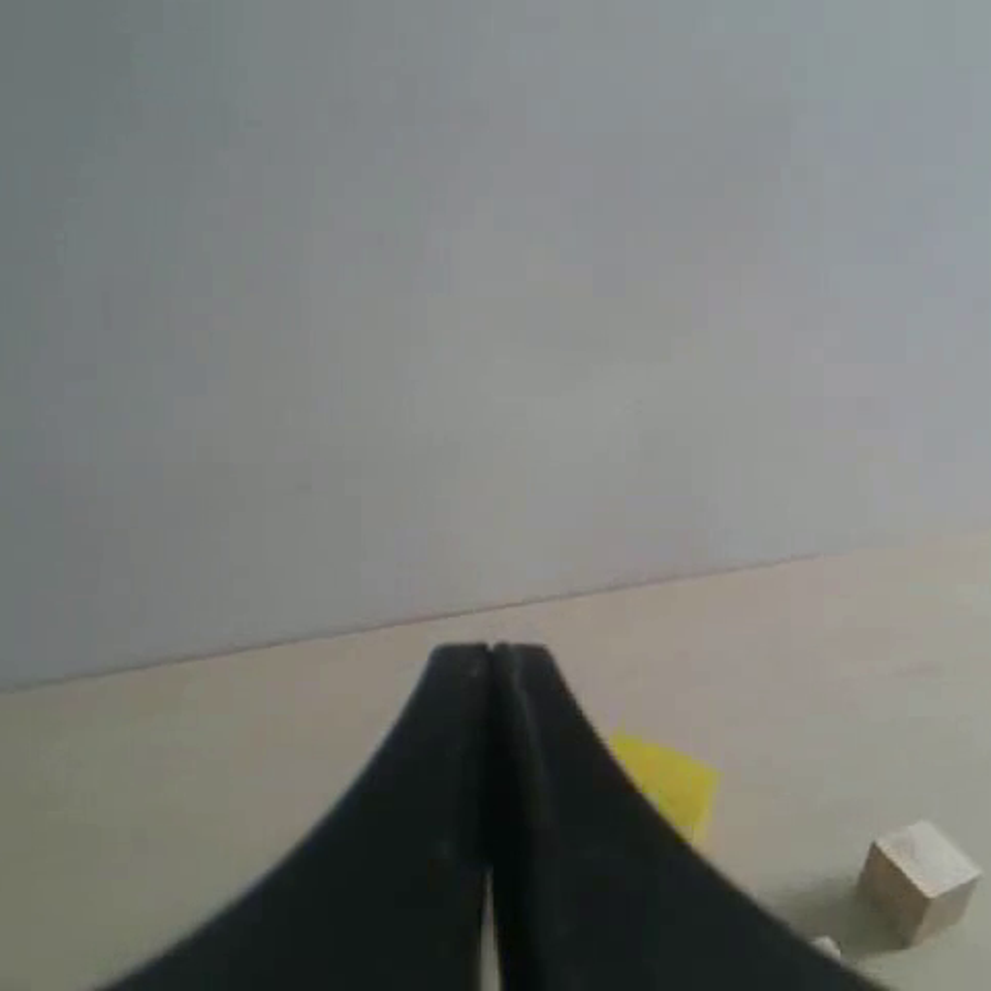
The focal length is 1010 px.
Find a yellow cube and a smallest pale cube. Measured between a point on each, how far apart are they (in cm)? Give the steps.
Yellow cube: at (669, 785), depth ≈ 53.9 cm
Smallest pale cube: at (921, 882), depth ≈ 52.5 cm
Offset in the image plane ≈ 13.3 cm
Depth offset = 53.9 - 52.5 = 1.4 cm
Total distance = sqrt(offset in the image plane^2 + depth offset^2) = sqrt(13.3^2 + 1.4^2) = 13.4 cm
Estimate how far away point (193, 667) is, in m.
0.680
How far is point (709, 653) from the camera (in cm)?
72.8
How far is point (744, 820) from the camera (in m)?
0.598
